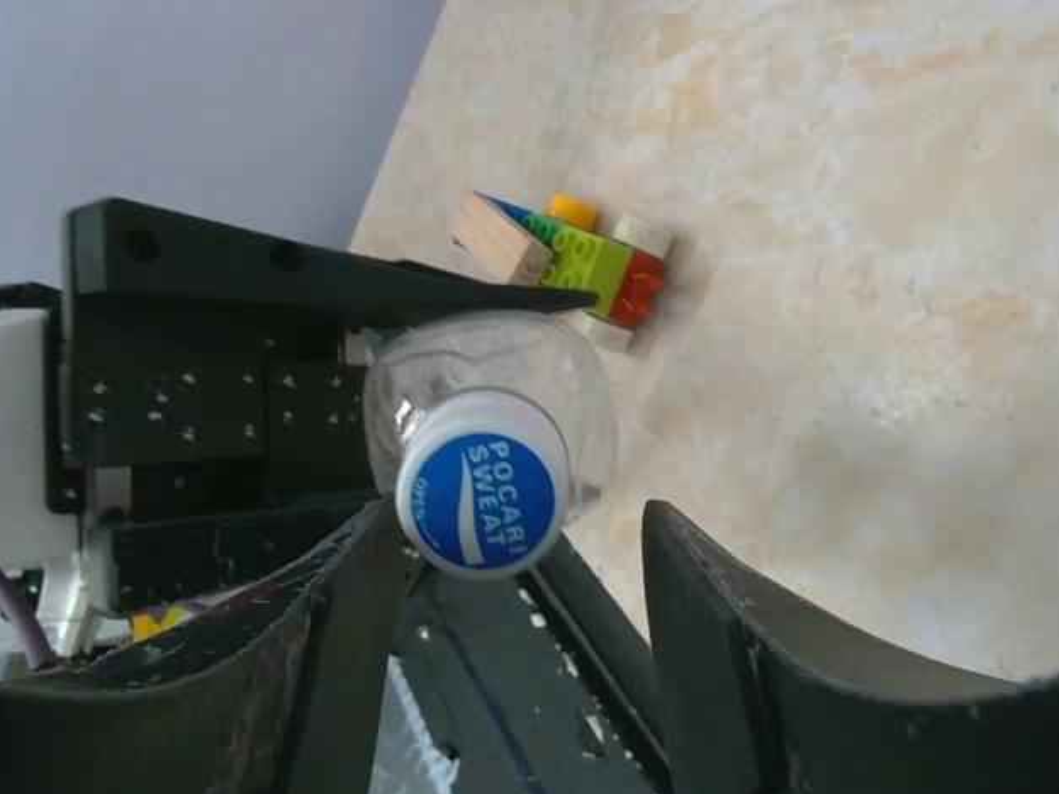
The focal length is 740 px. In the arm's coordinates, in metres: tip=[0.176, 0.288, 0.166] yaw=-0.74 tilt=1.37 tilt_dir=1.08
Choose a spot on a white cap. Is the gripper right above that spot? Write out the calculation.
White cap: pixel (484, 496)
Spot straight below the gripper: (892, 586)
Offset right in the image ≈ 0.017 m (as if seen from straight overhead; perspective puts the point's pixel left of the landing spot)
Offset up in the image ≈ -0.004 m
Image right, in the arm's axes = (cos(yaw), sin(yaw)) = (cos(-0.74), sin(-0.74)) = (0.738, -0.674)
Image up, in the arm's axes = (-sin(yaw), cos(yaw)) = (0.674, 0.738)
Move = offset right × image right + offset up × image up = 0.017 × (0.738, -0.674) + (-0.004) × (0.674, 0.738) = (0.010, -0.014) m
Goal = tip + move = (0.176, 0.288) + (0.010, -0.014) = (0.186, 0.274) m
Distance to move = √(0.010² + (-0.014)²) = 0.017 m
Lined up (within 0.02 m)? 0.017 < 0.02, so yes
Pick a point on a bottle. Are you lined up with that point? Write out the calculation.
Bottle: pixel (489, 408)
Spot straight below the gripper: (892, 586)
Offset right in the image ≈ 0.018 m (as if seen from straight overhead; perspective puts the point's pixel left of the landing spot)
Offset up in the image ≈ 0.011 m
Image right, in the arm's axes = (cos(yaw), sin(yaw)) = (cos(-0.74), sin(-0.74)) = (0.738, -0.674)
Image up, in the arm's axes = (-sin(yaw), cos(yaw)) = (0.674, 0.738)
Move = offset right × image right + offset up × image up = 0.018 × (0.738, -0.674) + 0.011 × (0.674, 0.738) = (0.021, -0.004) m
Goal = tip + move = (0.176, 0.288) + (0.021, -0.004) = (0.197, 0.284) m
Distance to move = √(0.021² + (-0.004)²) = 0.021 m
Lined up (within 0.02 m)? 0.021 ≥ 0.02, so no
